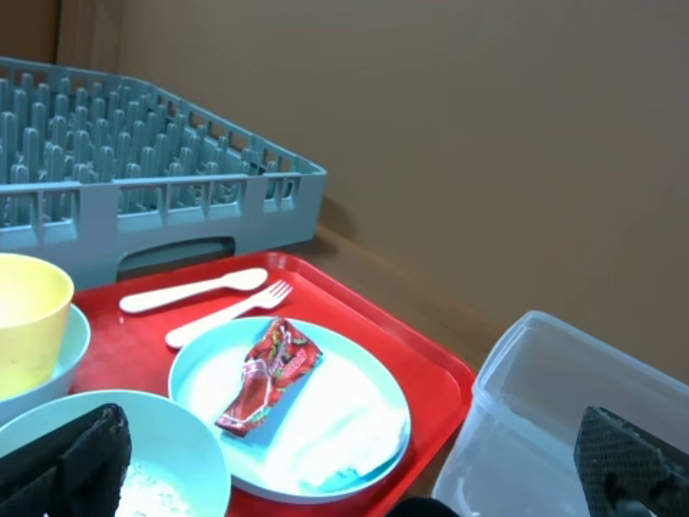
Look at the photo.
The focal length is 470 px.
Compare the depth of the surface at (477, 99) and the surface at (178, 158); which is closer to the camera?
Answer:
The surface at (477, 99)
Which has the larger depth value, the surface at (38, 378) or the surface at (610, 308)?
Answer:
The surface at (610, 308)
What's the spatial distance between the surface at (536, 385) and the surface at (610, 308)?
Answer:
20.1cm
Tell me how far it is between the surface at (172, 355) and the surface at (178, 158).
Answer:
43.9cm
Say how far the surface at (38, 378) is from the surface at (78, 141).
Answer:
48.6cm
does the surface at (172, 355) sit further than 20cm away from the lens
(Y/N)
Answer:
Y
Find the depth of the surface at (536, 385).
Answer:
42.1cm
